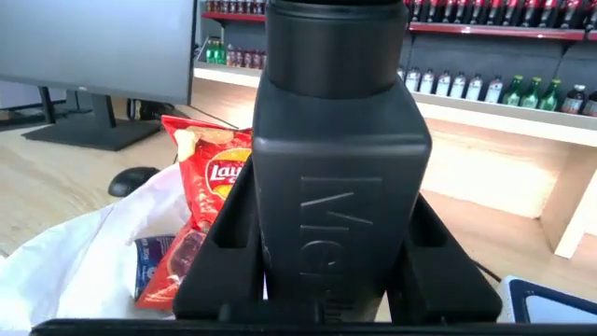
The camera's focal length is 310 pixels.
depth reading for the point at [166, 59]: 61.7 centimetres.
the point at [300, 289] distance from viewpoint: 8.8 centimetres.
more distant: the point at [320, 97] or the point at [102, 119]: The point at [102, 119].
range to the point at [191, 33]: 59.8 centimetres.
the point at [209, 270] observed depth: 7.4 centimetres.
